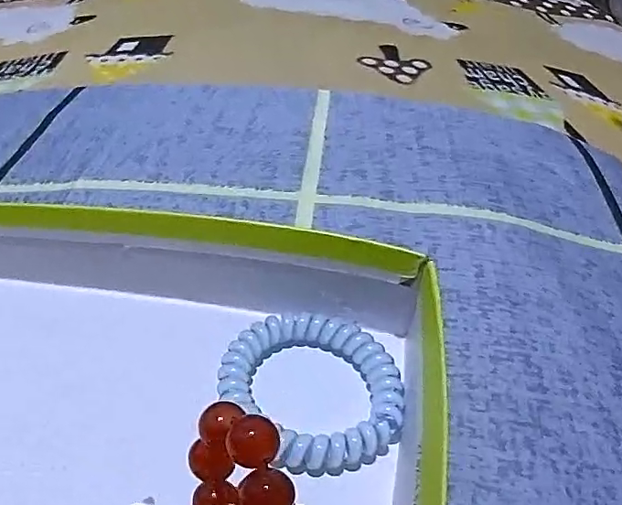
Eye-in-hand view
The range from the camera to point [103, 305] is 18 cm.
The range from the camera to point [315, 34] is 69 cm.
The range from the camera to point [192, 203] is 24 cm.
The range from the camera to point [363, 285] is 17 cm.
The range from the camera to point [288, 250] is 17 cm.
The range from the camera to point [30, 402] is 15 cm.
Seen from the camera, point [0, 128] lies at a depth of 30 cm.
As the crow flies, point [315, 34] to point [363, 285] is 59 cm.
